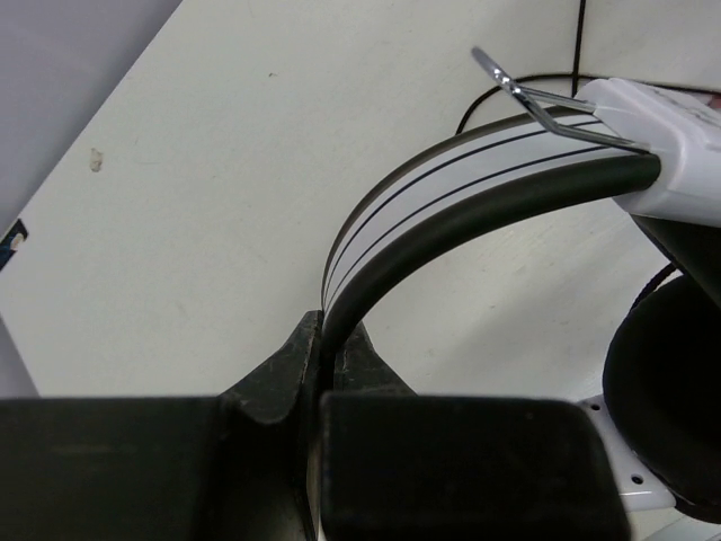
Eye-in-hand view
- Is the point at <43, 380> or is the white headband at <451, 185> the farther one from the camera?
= point at <43, 380>
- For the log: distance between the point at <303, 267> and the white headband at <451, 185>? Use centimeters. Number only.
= 35
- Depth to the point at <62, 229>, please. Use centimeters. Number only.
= 58
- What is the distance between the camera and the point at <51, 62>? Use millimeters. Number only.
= 491
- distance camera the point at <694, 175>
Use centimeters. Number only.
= 8
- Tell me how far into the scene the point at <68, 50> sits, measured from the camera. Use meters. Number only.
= 0.49
